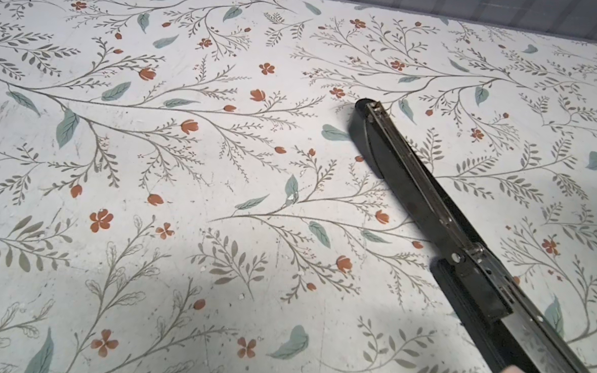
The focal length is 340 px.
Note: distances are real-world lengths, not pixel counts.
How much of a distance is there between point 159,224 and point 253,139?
108 mm

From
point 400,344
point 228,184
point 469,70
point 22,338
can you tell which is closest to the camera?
point 22,338

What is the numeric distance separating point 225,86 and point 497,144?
0.866 ft

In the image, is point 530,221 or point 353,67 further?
point 353,67

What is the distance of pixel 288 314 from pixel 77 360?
0.127 meters

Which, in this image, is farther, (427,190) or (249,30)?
(249,30)

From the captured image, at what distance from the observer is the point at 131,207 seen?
23.3 cm

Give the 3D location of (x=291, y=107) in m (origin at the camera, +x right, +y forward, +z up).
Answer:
(-0.009, 0.327, 0.069)

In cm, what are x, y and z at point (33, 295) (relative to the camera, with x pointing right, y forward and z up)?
(-16.3, 18.5, -6.3)

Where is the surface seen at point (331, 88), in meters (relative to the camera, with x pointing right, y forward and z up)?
(0.030, 0.354, 0.090)

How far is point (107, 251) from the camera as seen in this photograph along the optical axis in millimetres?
211

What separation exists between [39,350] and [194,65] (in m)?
0.258

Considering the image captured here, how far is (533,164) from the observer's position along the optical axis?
353 millimetres

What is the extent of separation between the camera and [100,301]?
0.634ft

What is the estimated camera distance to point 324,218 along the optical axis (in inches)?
10.47

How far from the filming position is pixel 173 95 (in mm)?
303

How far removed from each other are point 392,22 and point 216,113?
0.268 m

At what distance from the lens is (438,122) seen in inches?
14.08

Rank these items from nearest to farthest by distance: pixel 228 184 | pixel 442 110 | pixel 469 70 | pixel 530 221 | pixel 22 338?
1. pixel 22 338
2. pixel 228 184
3. pixel 530 221
4. pixel 442 110
5. pixel 469 70

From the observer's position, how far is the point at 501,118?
382 millimetres

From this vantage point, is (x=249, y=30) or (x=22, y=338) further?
(x=249, y=30)

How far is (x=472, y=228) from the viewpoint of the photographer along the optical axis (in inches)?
10.07

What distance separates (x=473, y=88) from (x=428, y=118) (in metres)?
0.084
